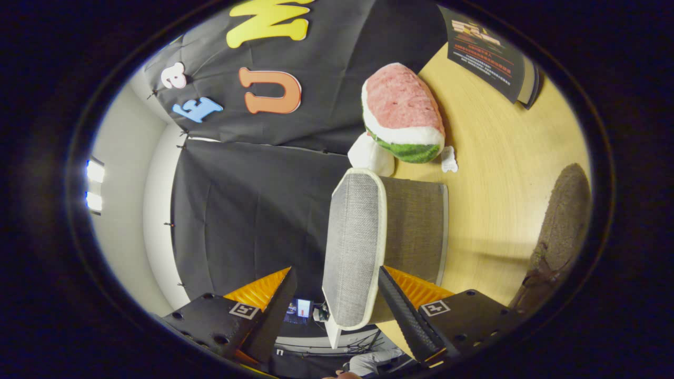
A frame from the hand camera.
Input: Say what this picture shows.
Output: It shows a gripper's view of a wooden table holding a grey fabric box and a watermelon plush, in front of black cloth with coloured letters.
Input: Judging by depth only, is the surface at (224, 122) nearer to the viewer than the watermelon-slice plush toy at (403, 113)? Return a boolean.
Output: False
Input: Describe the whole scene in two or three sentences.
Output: A wide, round fisheye view shows a light wooden table with a grey fabric box, a watermelon-slice plush and a brown fuzzy item on it. Black cloth hangs behind the table, with colourful letters attached to it. Two black and orange gripper fingers reach in from the bottom edge.
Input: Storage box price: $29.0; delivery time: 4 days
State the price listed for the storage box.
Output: The storage box is listed at $29.0.
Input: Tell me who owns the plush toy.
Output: Can't tell from the photo.
